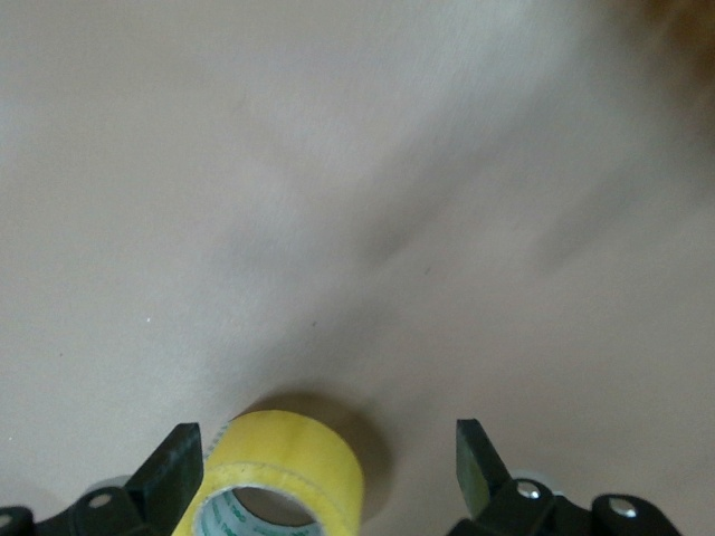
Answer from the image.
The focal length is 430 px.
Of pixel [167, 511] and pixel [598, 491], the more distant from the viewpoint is pixel [598, 491].
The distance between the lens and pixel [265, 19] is 21.4cm.
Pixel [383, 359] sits 25.5cm from the camera.
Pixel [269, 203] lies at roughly 23.8cm from the camera.
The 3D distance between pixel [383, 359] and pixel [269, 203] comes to 11.1cm.
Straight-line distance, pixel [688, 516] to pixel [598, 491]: 5.3cm.
